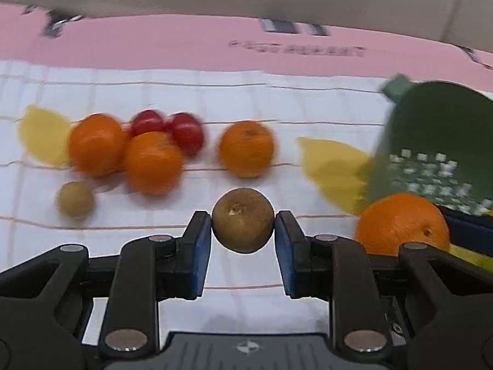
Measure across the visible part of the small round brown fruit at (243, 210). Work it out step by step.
Actual size ≈ 2.5 cm
Edges: (238, 252), (246, 188)
Apparent size = √((246 − 238)² + (252 − 188)²) = 64 px
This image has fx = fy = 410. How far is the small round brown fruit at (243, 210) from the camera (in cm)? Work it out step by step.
Distance = focal length × actual size / apparent size = 410 × 2.5 / 64 = 16.0 cm
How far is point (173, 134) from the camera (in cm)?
30.9
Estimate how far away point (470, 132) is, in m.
0.346
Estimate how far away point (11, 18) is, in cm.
40.7
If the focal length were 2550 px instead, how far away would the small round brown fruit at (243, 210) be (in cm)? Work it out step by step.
Distance = focal length × actual size / apparent size = 2550 × 2.5 / 64 = 99.6 cm
